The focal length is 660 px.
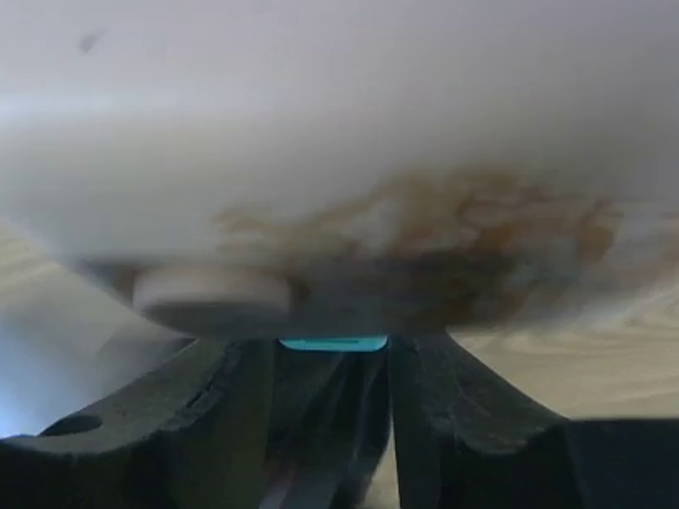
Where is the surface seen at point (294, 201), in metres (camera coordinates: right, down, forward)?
(-0.004, -0.005, 0.064)

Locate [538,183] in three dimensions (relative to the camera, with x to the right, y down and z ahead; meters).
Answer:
(0.019, -0.007, 0.062)

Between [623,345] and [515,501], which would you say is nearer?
[515,501]

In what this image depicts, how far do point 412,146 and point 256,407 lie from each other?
6.3 centimetres

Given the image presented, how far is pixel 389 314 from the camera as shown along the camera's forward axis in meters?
0.094

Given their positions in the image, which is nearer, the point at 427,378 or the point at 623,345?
the point at 427,378

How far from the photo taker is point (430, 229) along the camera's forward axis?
0.225ft

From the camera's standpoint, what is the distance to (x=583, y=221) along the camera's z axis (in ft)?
0.225

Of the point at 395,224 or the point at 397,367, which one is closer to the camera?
the point at 395,224

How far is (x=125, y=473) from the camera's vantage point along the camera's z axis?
5.0 centimetres

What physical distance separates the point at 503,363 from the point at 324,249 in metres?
0.249

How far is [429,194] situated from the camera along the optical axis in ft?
0.206

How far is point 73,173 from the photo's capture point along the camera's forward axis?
61mm

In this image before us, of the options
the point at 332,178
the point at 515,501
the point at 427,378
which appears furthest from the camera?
the point at 427,378

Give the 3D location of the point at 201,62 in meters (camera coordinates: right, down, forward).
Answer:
(-0.012, -0.017, 0.057)

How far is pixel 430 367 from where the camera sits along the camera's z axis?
0.316 ft

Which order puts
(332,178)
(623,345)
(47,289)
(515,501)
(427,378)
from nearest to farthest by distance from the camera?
(515,501)
(332,178)
(427,378)
(623,345)
(47,289)

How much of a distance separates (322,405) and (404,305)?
0.105 metres

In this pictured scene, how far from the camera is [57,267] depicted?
31.4 centimetres

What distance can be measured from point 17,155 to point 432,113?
38 mm

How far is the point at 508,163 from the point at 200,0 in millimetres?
31

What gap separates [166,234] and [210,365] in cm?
3.4

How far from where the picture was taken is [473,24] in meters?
0.055
